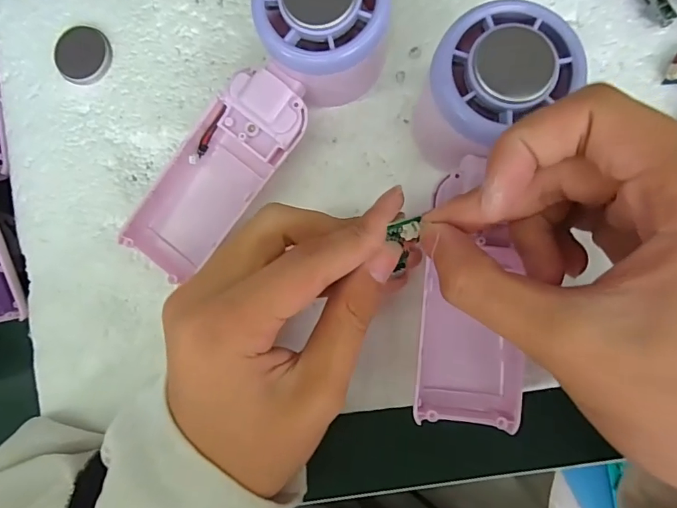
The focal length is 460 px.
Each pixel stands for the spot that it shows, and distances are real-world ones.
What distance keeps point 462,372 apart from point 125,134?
206mm

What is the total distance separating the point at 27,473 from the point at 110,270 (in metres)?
0.098

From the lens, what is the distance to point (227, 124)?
0.213 m

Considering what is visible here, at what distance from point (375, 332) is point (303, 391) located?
2.72 inches

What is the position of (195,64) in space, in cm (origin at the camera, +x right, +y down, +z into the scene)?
(-7.5, -9.9, 23.6)

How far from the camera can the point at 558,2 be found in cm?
22.7

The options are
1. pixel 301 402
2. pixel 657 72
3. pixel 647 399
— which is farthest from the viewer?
pixel 657 72

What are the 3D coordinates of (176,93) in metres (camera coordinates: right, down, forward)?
(-0.086, -0.085, 0.237)

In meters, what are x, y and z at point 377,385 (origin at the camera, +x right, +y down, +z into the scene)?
(0.019, 0.065, 0.230)

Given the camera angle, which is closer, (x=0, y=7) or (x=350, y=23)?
(x=350, y=23)

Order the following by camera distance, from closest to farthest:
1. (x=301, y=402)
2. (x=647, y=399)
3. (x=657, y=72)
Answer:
1. (x=647, y=399)
2. (x=301, y=402)
3. (x=657, y=72)

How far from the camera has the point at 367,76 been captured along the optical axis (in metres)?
0.233

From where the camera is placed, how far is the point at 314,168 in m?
0.230

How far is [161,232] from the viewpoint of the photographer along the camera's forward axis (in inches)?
8.70

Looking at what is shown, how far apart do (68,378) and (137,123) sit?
0.456 feet

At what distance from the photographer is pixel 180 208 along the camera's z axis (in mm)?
220

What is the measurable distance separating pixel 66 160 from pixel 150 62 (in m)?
0.069

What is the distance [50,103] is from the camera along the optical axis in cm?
23.8

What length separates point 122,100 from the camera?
0.238 meters

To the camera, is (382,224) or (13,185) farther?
(13,185)

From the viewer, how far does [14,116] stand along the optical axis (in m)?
0.241

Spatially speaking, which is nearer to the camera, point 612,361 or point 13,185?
point 612,361

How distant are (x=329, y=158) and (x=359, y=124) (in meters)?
0.023
